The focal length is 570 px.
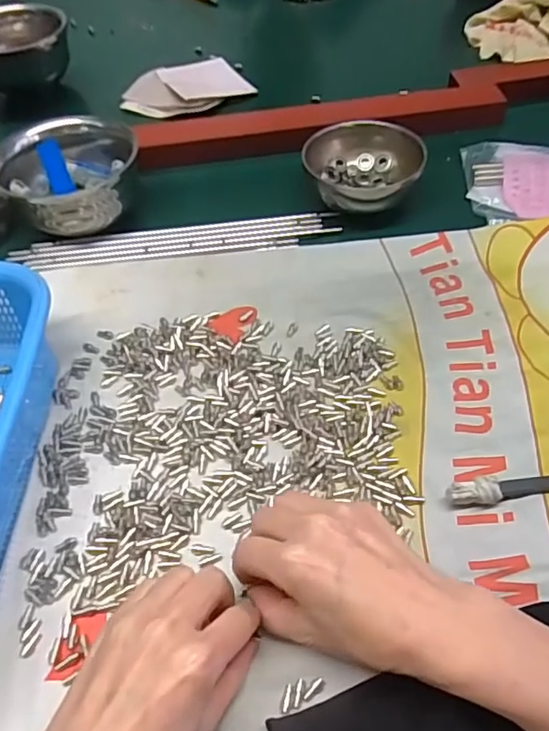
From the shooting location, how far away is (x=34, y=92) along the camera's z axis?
711mm

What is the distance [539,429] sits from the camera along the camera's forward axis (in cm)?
36.6

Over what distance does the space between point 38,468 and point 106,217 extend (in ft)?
0.795

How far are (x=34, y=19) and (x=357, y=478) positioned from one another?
655mm

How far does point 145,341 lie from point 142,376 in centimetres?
3.3

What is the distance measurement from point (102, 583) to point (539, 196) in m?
0.474

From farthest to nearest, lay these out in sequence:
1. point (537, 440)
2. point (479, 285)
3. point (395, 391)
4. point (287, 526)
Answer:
point (479, 285) → point (395, 391) → point (537, 440) → point (287, 526)

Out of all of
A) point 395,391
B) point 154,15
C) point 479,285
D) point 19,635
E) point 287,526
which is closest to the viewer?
point 287,526

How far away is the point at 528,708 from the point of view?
0.730 ft

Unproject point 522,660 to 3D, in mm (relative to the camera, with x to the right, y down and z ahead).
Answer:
(106, 127, 230)

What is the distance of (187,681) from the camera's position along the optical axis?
0.229m

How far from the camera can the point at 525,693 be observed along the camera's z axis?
22.3 cm

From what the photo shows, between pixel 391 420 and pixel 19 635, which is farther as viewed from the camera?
pixel 391 420

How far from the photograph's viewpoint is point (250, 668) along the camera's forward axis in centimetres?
28.8

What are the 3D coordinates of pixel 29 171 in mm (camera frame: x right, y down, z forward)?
(-213, -169, 530)

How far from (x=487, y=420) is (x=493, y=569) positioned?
104 millimetres

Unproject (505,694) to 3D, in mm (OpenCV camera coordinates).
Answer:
(98, 139, 226)

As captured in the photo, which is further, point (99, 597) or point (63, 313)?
point (63, 313)

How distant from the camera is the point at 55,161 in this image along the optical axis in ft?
1.732

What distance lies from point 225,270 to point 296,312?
7.5 centimetres

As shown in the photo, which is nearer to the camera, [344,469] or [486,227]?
[344,469]

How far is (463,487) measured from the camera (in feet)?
1.072

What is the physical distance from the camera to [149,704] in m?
0.226
